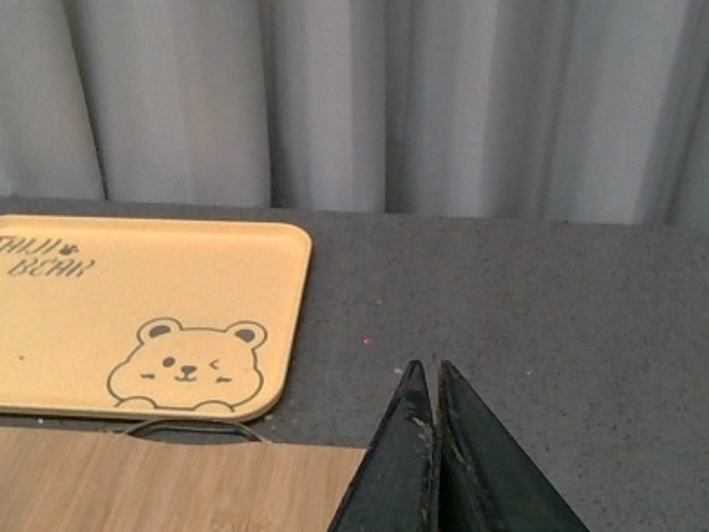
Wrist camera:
Of pixel (172,266) and pixel (87,395), the one with the larger depth is pixel (172,266).
Pixel (568,187) appears at a camera distance of 701 mm.
Pixel (521,254) appears at a camera distance of 636 mm.
